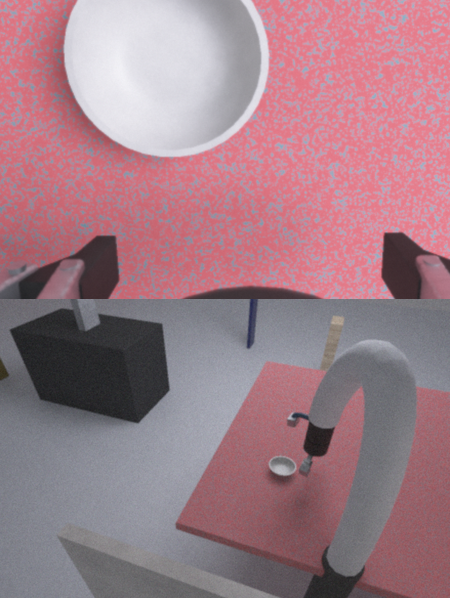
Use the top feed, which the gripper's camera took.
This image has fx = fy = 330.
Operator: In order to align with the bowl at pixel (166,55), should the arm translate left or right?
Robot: Left.
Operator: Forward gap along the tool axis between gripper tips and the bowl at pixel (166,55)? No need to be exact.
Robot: 4 centimeters.
